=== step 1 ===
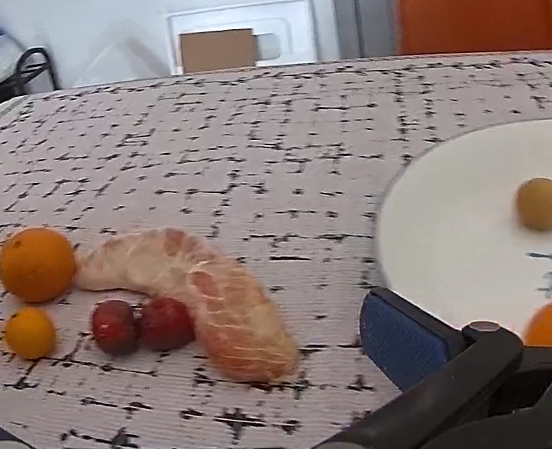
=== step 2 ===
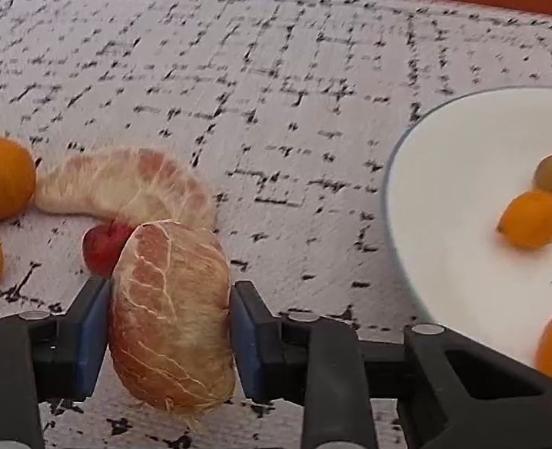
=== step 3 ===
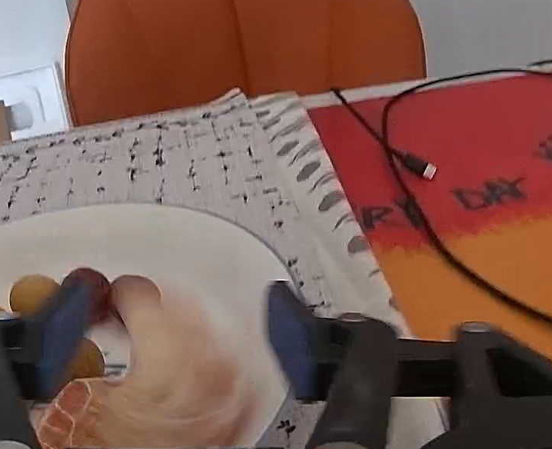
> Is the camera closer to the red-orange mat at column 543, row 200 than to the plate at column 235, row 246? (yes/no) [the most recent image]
No.
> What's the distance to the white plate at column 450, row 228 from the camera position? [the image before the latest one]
22.8 cm.
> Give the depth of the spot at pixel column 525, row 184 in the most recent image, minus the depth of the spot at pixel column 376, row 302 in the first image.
22.0 cm.
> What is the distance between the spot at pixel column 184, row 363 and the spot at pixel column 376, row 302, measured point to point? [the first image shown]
13.9 cm.
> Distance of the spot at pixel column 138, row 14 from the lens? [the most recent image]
68.5 cm.
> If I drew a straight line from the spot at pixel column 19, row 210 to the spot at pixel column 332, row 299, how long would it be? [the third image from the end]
23.0 cm.
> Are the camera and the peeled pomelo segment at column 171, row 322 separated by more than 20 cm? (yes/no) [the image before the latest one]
No.
